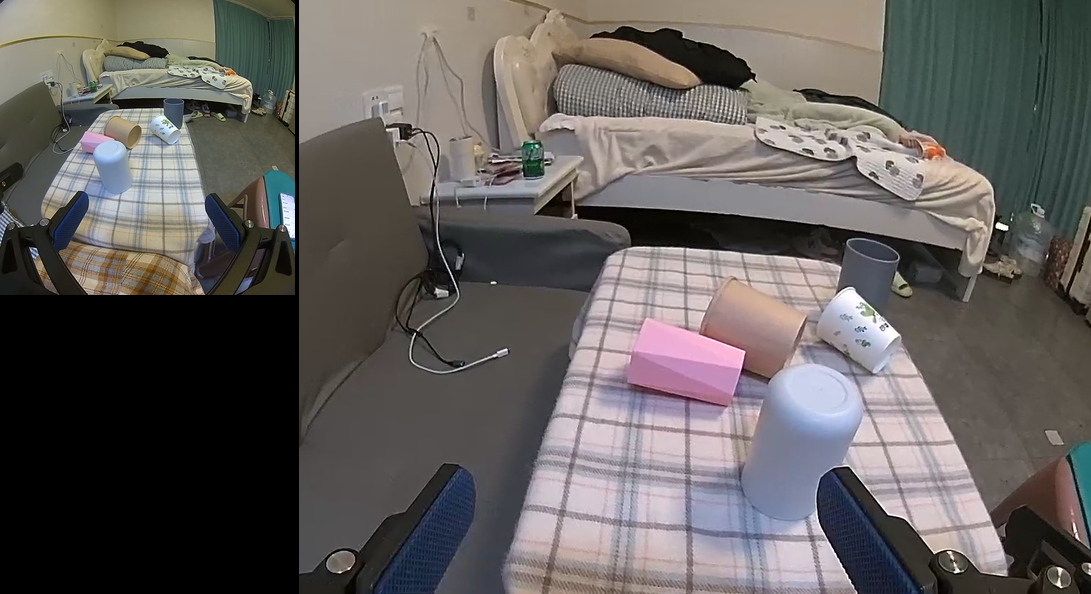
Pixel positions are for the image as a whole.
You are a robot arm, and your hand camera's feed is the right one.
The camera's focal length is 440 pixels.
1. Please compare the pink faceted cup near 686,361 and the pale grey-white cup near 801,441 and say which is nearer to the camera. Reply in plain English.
In the depth comparison of the pink faceted cup near 686,361 and the pale grey-white cup near 801,441, the closer one is the pale grey-white cup.
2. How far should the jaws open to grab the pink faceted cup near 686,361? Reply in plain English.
The true width of the pink faceted cup near 686,361 is 5.9 cm.
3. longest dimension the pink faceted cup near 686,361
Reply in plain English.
At its longest, the pink faceted cup near 686,361 measures roughly 9.8 cm.
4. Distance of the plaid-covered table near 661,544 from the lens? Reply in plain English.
Measured from the camera, the plaid-covered table near 661,544 is 28.4 cm away.
